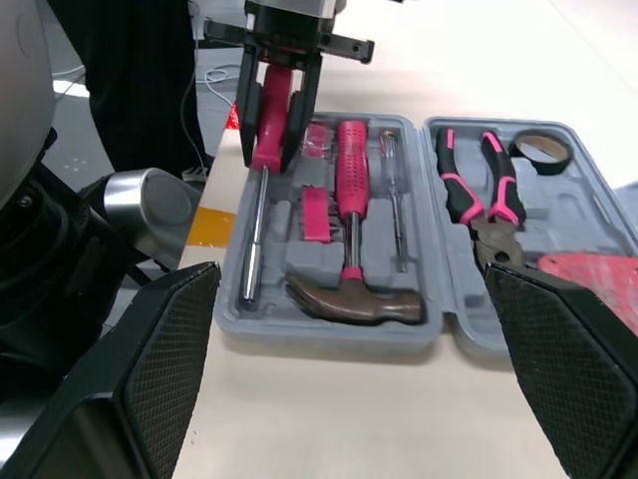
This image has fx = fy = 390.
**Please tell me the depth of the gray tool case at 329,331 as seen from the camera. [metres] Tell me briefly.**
Roughly 0.195 meters from the viewpoint.

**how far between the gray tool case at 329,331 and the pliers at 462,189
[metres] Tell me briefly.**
Close to 0.138 meters.

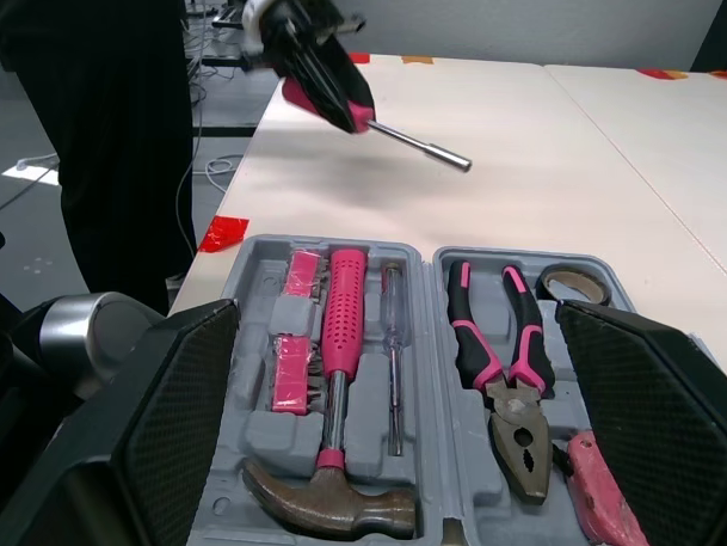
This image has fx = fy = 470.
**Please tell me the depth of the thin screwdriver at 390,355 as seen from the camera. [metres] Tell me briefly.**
Roughly 0.254 meters from the viewpoint.

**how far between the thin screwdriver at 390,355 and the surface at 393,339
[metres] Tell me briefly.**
Close to 0.010 meters.

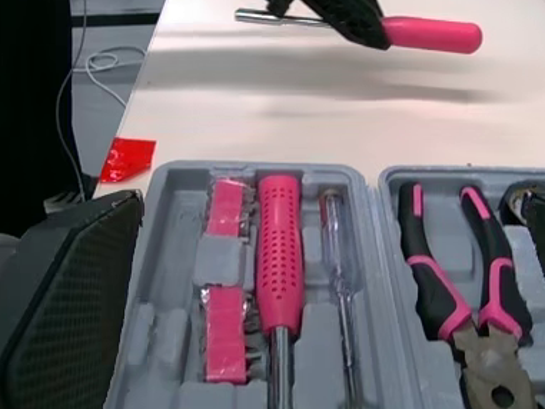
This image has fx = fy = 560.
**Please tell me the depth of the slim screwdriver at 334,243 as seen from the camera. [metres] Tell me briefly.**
Roughly 0.285 meters from the viewpoint.

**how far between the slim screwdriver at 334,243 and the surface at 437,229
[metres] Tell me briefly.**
Close to 0.056 meters.

